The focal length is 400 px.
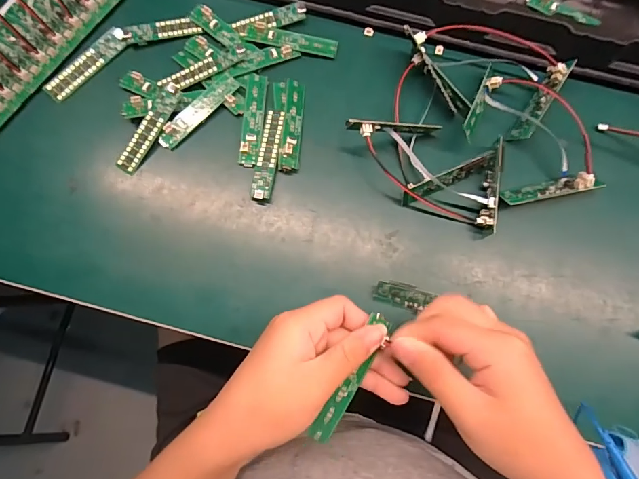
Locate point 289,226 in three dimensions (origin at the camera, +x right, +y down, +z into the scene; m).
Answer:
(-0.026, -0.011, 0.333)

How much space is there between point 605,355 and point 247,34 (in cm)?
40.5

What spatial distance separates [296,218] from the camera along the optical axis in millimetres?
336

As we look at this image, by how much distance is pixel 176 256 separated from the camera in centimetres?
33.1

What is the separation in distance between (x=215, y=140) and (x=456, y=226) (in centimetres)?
22.1

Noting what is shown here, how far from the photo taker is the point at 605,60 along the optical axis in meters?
0.35

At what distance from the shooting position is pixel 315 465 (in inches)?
11.75

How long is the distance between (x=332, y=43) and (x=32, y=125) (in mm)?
279

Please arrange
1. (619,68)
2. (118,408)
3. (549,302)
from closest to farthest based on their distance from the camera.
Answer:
1. (549,302)
2. (619,68)
3. (118,408)

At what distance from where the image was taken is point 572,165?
34.4cm

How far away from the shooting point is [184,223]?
1.094 feet

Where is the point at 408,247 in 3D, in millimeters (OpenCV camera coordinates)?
(75, 7, 332)

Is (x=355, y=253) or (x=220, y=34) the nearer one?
(x=355, y=253)

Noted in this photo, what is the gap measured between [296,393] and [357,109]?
24.8 cm

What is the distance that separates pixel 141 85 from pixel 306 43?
15.2 centimetres

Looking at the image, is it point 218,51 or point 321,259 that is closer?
point 321,259

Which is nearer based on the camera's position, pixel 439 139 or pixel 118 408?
pixel 439 139

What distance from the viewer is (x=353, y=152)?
35.0 cm

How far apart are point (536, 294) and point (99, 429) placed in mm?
1053

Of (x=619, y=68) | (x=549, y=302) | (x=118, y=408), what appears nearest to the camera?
(x=549, y=302)

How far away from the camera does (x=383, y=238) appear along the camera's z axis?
33.3cm

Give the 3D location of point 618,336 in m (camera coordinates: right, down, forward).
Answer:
(0.237, 0.077, 0.317)

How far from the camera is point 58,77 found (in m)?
0.35
